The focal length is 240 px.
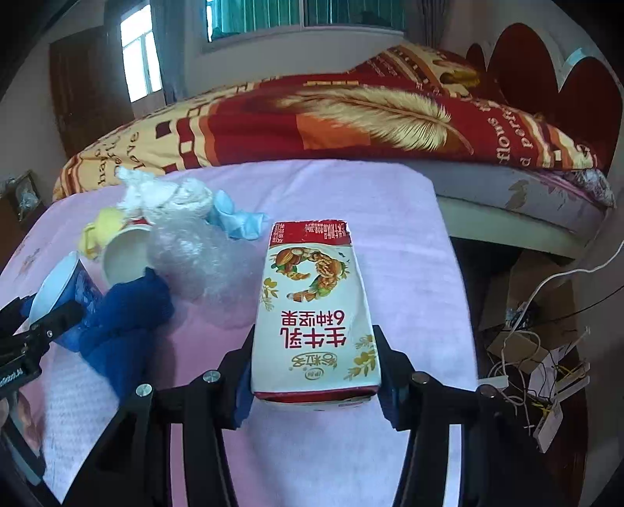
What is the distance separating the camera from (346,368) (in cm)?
8.6

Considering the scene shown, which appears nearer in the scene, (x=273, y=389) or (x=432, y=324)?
(x=273, y=389)

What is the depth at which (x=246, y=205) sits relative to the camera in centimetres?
26.2

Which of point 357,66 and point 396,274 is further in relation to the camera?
point 357,66

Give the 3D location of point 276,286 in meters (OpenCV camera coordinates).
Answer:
(-0.019, 0.009, 0.118)

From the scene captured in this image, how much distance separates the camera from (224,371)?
0.261 ft

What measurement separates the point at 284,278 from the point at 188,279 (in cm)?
6.8

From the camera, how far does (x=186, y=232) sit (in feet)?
0.437

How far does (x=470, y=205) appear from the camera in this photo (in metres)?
0.403

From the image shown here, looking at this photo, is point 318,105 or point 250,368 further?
point 318,105

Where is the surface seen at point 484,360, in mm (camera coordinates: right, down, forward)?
(479, 258, 514)

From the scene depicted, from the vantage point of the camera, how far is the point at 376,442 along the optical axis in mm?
101

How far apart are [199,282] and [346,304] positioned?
9.6 cm

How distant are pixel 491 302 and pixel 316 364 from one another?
0.746 metres

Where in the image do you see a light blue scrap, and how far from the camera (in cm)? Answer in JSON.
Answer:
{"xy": [238, 218], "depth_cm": 19.6}

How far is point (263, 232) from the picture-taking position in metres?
0.225

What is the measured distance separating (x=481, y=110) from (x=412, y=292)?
42.3 cm

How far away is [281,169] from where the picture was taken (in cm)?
31.8
